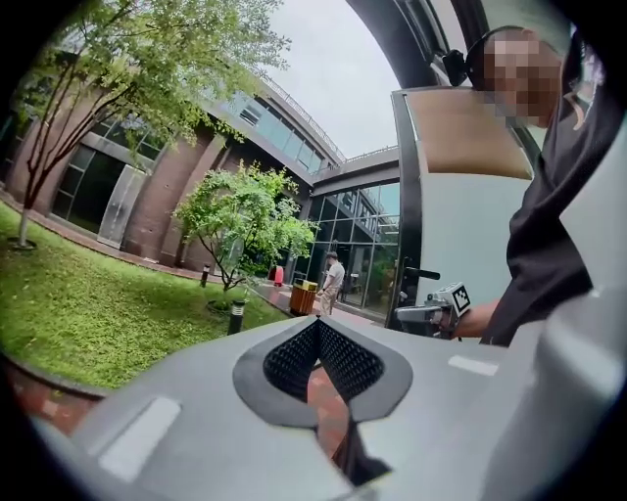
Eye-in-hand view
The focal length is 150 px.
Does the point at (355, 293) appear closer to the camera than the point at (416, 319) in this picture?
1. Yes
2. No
2

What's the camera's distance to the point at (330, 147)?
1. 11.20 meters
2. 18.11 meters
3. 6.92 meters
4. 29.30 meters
3

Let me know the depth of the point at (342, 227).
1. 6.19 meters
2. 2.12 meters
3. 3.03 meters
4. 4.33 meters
1

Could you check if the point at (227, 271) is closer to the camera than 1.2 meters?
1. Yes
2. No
2

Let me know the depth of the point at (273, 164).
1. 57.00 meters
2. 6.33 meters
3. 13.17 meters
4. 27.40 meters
2

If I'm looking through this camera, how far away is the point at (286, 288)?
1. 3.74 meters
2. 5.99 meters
2

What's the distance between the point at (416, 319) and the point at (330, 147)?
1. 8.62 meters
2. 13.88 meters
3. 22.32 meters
1

